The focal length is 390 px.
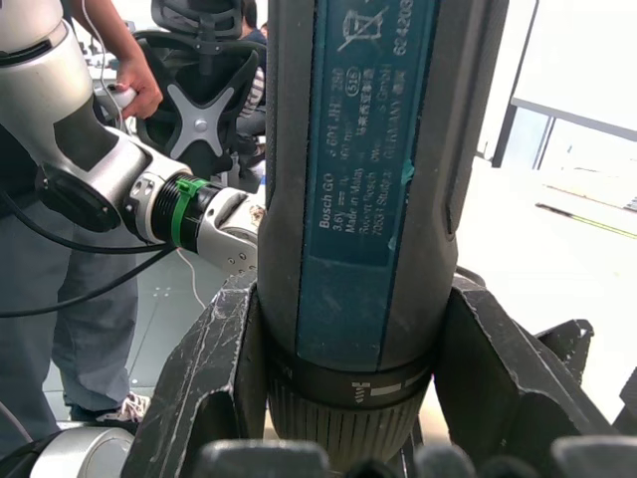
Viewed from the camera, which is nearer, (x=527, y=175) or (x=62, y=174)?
(x=62, y=174)

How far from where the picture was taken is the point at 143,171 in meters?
0.29

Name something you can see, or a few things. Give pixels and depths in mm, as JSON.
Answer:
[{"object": "electric screwdriver", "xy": [363, 179], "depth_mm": 59}]

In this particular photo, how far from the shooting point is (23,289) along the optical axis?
525mm

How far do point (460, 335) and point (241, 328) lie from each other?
0.04 meters

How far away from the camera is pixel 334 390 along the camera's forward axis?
73 mm

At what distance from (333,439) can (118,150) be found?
28.2cm

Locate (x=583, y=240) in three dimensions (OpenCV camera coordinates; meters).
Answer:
(0.327, -0.001, 0.489)

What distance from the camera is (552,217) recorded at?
55.1 cm

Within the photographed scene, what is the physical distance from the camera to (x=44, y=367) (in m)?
0.61

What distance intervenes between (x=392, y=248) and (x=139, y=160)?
0.28 metres

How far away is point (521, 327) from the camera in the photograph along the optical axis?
0.07 meters

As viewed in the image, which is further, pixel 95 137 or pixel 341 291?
pixel 95 137

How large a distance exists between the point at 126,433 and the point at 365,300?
402mm

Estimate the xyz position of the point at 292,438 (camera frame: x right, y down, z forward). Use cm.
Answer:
(-0.7, 4.3, 8.6)

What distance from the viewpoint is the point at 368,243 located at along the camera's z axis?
0.202ft

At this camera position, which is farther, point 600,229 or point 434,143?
point 600,229

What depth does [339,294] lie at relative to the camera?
0.07 meters
